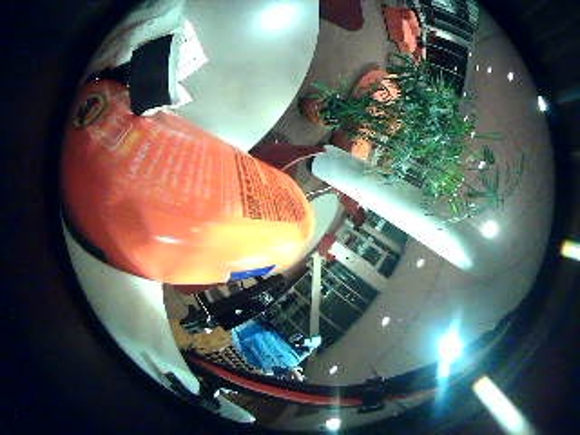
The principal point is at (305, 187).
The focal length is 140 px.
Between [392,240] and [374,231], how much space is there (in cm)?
72.4

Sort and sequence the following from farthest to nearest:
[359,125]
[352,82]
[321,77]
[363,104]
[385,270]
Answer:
[385,270] > [352,82] > [321,77] > [359,125] > [363,104]

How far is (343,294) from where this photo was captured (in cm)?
389.2

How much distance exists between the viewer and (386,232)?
13.604 ft

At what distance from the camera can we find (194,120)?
0.810 ft

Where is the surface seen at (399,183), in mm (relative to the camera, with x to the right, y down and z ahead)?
(1019, 24, 1330)

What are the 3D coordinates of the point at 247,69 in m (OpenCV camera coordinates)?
(-0.158, -0.294, 0.272)

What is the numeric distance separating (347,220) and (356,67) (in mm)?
4099

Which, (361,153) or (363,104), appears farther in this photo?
(361,153)

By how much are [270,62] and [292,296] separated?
5.87 metres

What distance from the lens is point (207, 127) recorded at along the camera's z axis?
27.9cm

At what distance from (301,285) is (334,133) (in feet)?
15.09

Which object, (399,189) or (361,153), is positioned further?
(361,153)

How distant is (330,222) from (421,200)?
0.97 metres

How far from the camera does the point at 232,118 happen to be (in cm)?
31.7

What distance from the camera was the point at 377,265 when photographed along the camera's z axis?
3967 mm

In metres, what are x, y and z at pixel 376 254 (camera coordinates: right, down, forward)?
(2.410, 2.567, 4.119)

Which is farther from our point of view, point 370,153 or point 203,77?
point 370,153

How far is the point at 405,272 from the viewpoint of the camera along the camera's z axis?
127.31 inches

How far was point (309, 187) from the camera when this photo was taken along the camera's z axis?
2.29 m

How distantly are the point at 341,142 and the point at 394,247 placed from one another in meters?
4.11

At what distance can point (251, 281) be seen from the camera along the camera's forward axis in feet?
4.72

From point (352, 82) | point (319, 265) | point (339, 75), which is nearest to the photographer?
point (339, 75)
